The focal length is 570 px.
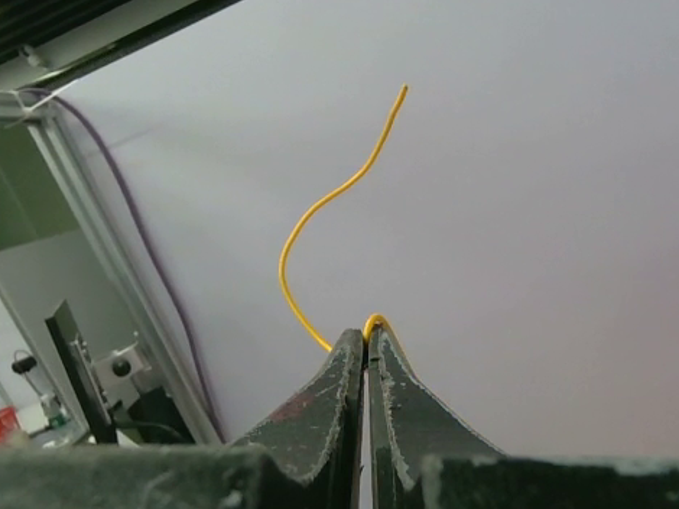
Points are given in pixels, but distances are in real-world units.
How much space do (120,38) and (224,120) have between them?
3412 millimetres

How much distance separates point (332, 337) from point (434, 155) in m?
0.28

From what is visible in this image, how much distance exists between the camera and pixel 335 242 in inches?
29.18

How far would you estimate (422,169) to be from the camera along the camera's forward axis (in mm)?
705

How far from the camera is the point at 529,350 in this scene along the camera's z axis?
73.2 cm

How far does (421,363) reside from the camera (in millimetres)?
758

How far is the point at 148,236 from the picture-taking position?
2.556ft

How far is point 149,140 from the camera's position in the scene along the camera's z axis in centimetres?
75.2

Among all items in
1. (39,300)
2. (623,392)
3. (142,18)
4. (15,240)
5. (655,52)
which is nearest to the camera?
(655,52)

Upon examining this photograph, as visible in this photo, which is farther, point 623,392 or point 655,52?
point 623,392

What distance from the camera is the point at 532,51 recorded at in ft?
2.16

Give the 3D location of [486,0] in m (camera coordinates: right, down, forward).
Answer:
(0.173, -0.299, 0.656)

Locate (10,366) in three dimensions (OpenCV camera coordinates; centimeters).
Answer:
(-178.8, 61.3, 320.0)

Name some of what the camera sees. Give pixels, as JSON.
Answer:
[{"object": "yellow strand", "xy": [292, 236]}]

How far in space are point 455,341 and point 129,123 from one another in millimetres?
512

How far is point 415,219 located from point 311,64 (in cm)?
23.0

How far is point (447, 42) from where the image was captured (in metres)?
0.67

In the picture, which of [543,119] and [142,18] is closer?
[543,119]
